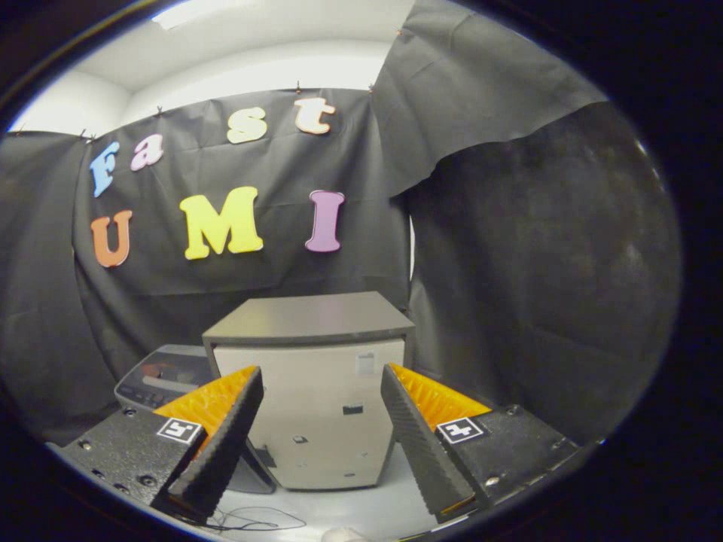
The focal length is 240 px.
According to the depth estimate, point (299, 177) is 19.6 in from the camera.
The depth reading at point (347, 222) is 21.1 in.
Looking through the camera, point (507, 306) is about 21.0 in away.
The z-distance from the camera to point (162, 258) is 17.4 in.
